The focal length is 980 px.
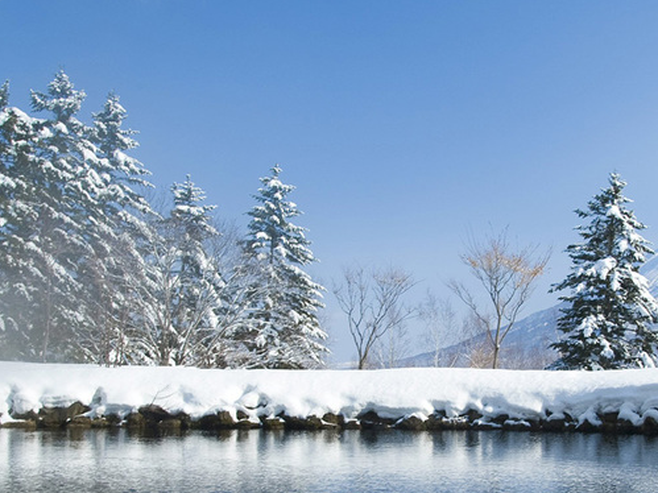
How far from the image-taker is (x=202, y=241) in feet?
109

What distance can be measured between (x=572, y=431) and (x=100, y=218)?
1779 cm

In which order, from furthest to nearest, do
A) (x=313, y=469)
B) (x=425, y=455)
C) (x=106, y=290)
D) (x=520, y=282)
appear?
(x=520, y=282) > (x=106, y=290) > (x=425, y=455) > (x=313, y=469)

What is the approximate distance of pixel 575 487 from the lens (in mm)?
11644

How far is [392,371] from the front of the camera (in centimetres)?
2587

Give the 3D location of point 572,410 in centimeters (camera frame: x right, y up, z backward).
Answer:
(607, -408, -2352)

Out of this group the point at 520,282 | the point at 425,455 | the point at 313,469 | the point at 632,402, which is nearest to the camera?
the point at 313,469

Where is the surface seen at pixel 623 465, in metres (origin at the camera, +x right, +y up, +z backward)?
(4.52, -3.37, -14.41)

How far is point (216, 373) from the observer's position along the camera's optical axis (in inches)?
1014

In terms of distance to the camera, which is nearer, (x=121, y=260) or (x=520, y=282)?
(x=121, y=260)

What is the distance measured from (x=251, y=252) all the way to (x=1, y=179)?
29.1 feet

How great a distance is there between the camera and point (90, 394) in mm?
23620

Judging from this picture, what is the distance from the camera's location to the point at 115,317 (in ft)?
102

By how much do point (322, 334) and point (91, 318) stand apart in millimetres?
9350

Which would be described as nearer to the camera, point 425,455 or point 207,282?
point 425,455

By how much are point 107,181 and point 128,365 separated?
10.8 metres

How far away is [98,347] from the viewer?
32468 mm

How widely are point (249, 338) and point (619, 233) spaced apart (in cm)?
1340

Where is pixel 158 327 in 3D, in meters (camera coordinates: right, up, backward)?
(-5.26, -2.59, -31.20)

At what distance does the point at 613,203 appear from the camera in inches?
1287

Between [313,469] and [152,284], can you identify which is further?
[152,284]

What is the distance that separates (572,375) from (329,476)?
14019mm

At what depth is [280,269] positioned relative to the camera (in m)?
37.7
